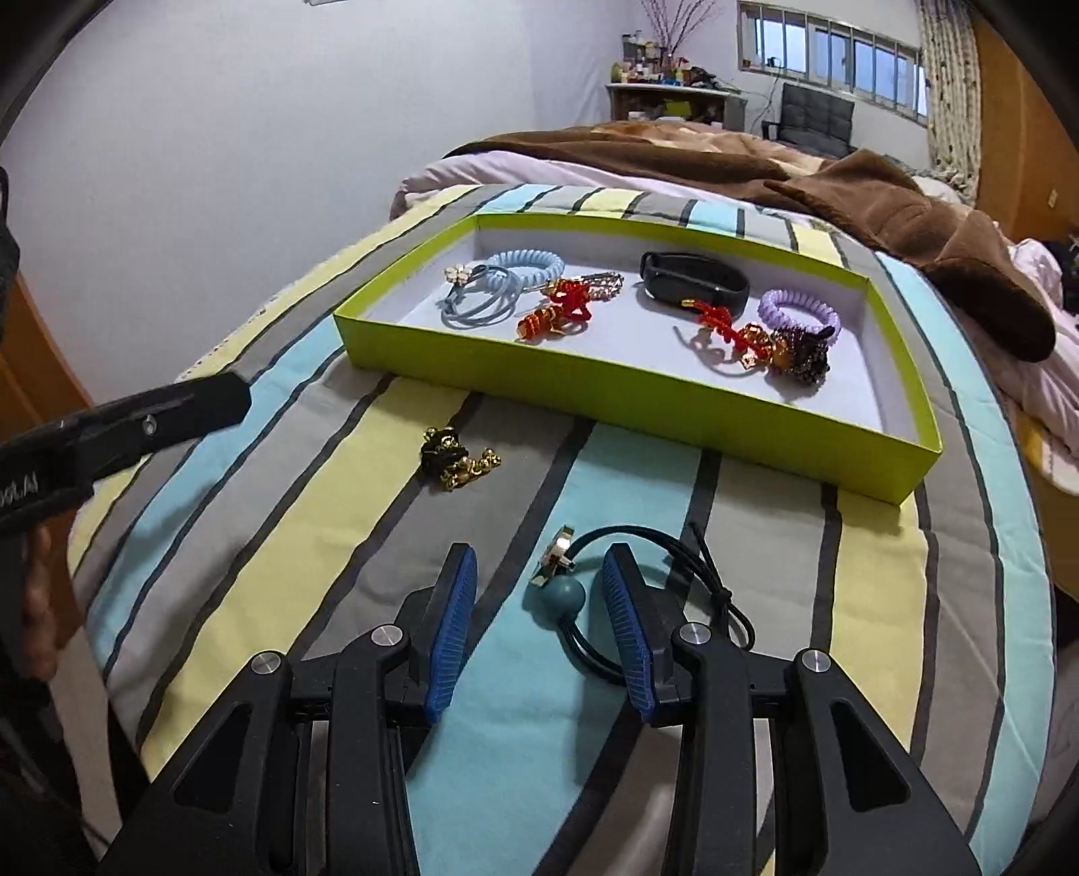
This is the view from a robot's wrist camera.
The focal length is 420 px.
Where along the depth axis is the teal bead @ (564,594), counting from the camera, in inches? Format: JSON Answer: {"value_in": 4.4}
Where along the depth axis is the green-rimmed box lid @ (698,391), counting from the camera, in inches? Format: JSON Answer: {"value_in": 5.1}
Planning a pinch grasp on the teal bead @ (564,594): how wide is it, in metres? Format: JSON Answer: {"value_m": 0.012}
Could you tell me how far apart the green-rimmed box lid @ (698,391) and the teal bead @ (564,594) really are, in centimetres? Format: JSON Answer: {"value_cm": 7.8}
